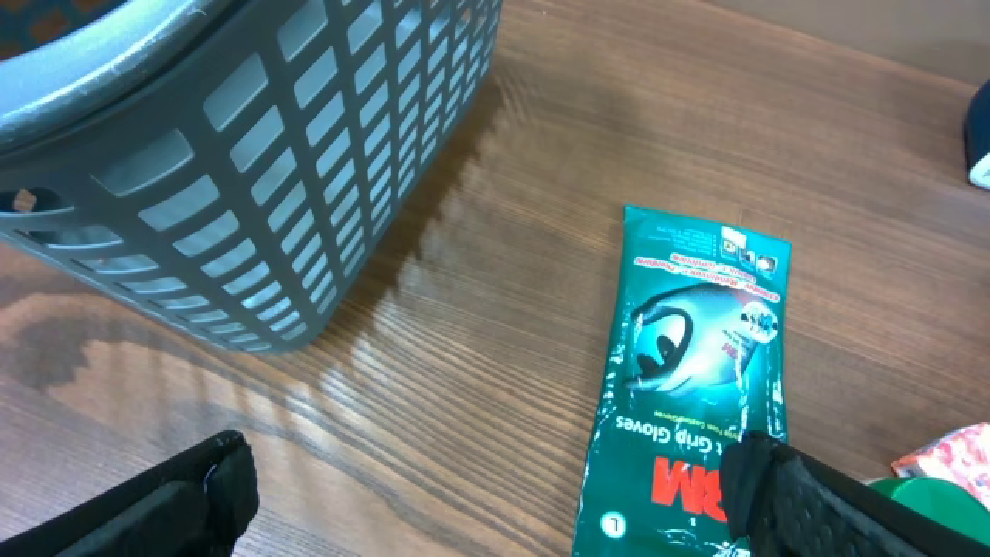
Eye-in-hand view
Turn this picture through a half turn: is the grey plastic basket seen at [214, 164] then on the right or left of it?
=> Right.
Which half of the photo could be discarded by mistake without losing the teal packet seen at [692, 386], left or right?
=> Left.
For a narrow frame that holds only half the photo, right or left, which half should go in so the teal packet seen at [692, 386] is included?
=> Right.
